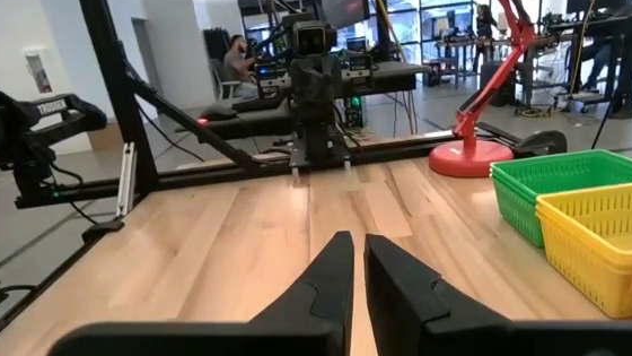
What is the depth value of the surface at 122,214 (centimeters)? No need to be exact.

Estimated at 67 centimeters.

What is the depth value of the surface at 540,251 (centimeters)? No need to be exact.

Estimated at 41 centimeters.

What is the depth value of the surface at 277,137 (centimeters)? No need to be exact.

Estimated at 116 centimeters.

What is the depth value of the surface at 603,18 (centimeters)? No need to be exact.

Estimated at 311 centimeters.

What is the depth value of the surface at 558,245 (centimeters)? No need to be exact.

Estimated at 35 centimeters.

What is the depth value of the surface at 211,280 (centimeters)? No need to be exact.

Estimated at 43 centimeters.

